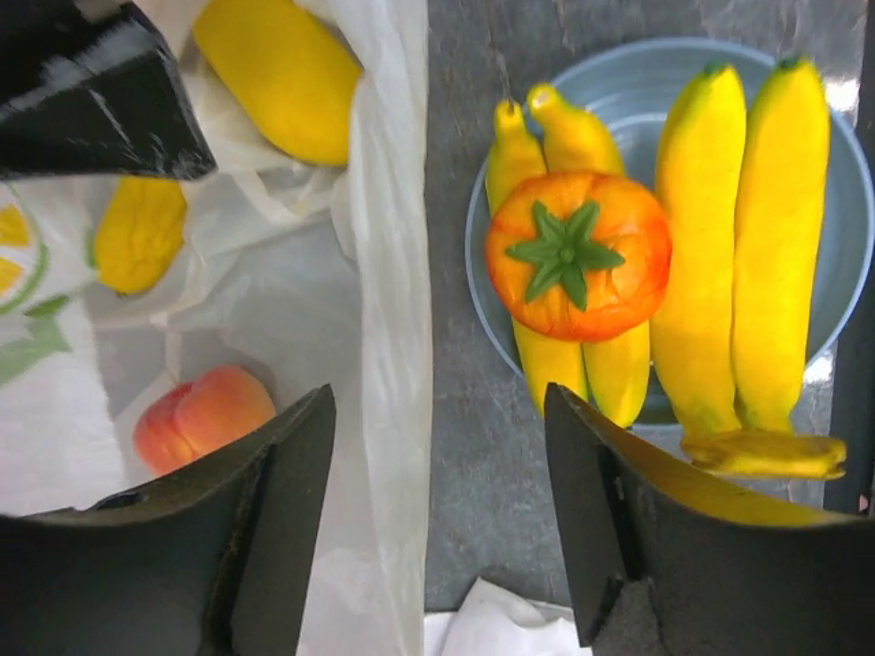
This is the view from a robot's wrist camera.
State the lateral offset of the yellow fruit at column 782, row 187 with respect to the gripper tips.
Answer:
Right: 143 millimetres
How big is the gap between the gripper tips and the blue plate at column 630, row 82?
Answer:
About 214 millimetres
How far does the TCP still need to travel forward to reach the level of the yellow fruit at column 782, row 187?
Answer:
About 107 millimetres
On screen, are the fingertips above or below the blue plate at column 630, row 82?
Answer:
Below
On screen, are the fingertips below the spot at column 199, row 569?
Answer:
No
